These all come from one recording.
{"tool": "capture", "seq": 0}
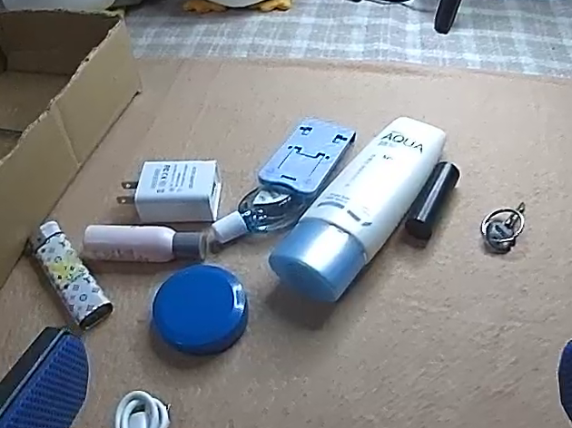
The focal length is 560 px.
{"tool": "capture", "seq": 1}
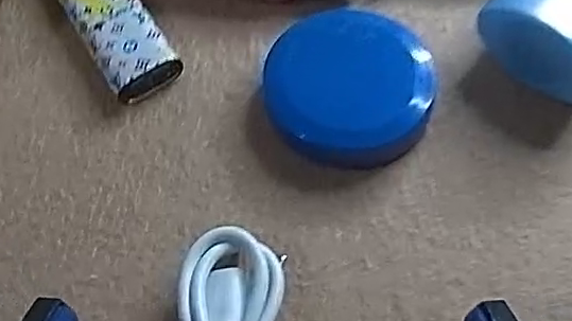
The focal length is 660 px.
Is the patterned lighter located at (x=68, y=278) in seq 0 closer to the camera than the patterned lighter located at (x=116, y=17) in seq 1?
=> no
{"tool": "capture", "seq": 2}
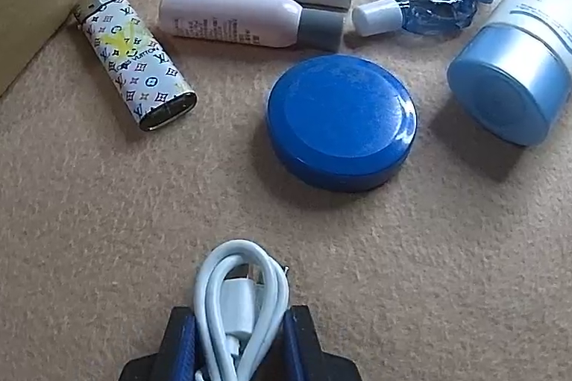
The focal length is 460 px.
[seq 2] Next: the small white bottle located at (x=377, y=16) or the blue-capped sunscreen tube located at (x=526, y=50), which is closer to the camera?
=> blue-capped sunscreen tube
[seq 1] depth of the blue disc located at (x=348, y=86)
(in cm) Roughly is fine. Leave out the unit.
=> 18
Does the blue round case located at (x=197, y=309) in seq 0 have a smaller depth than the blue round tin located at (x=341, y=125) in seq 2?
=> no
